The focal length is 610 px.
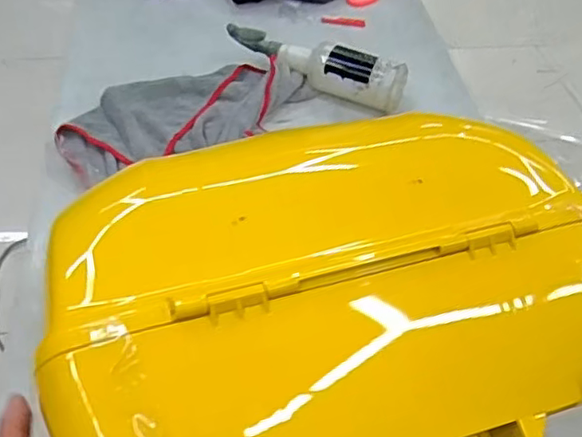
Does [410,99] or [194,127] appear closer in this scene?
[194,127]

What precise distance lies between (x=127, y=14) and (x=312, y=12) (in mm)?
373

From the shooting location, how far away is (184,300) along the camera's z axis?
347mm

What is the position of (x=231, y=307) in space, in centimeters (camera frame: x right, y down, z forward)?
(-3.4, 5.1, 35.1)

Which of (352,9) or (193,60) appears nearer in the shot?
(193,60)

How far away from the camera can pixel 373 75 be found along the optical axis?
3.350ft

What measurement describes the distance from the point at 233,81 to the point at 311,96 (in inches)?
5.40

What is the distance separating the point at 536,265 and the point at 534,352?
5.7 centimetres

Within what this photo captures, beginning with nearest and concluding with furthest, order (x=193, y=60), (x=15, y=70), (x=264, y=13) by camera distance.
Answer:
(x=193, y=60) → (x=264, y=13) → (x=15, y=70)

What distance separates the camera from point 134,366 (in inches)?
12.83

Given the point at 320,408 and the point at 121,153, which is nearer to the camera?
the point at 320,408

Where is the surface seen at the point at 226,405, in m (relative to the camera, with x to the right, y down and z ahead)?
(-0.036, 0.104, 0.340)

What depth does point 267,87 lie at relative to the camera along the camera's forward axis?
1035mm

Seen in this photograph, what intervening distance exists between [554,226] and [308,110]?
2.243 feet

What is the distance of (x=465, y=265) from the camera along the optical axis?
39.4 cm

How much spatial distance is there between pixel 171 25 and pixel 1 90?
3.680ft

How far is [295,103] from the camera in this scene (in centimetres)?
106.8

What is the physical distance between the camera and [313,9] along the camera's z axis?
4.199 feet

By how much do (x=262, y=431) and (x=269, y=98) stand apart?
761 mm

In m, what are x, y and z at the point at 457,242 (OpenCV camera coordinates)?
(0.106, 0.015, 0.390)

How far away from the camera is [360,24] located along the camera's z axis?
126.4cm

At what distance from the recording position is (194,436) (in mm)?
329

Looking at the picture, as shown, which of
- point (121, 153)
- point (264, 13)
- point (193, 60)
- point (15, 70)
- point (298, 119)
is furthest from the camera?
point (15, 70)
